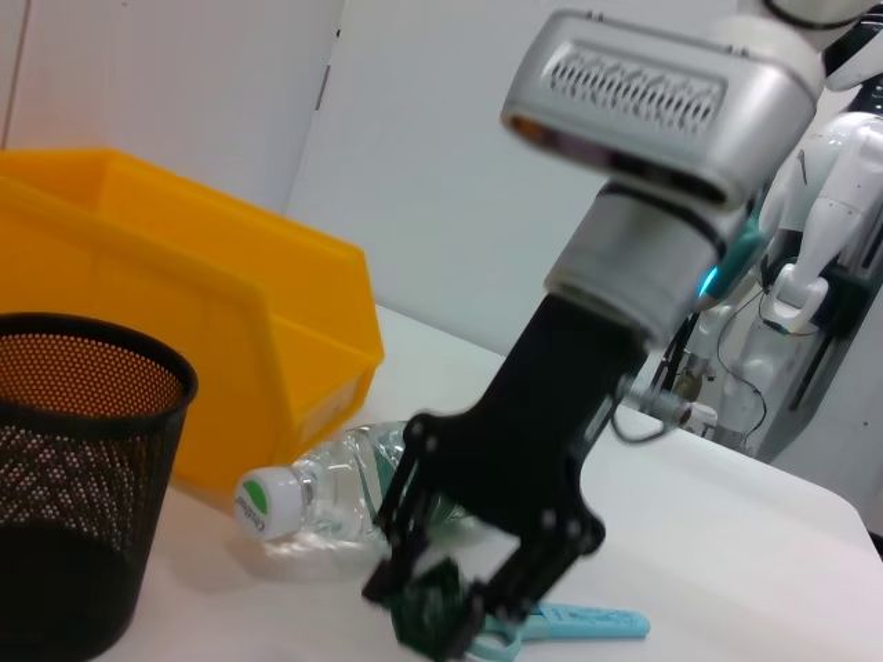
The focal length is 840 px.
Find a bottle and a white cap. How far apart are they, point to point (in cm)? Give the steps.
Bottle: pixel (318, 502), depth ≈ 39.7 cm
White cap: pixel (268, 502), depth ≈ 37.6 cm
Offset across the image ≈ 2.0 cm
Depth offset = 39.7 − 37.6 = 2.1 cm
Total distance = √(offset across the image² + depth offset²) = √(2.0² + 2.1²) = 2.9 cm
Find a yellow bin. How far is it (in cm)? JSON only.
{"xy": [115, 240], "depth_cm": 40.6}
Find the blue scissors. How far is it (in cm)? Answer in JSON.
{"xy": [553, 621], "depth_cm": 41.5}
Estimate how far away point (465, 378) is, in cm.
72.6
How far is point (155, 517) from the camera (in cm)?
31.6
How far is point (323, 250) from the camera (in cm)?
51.4
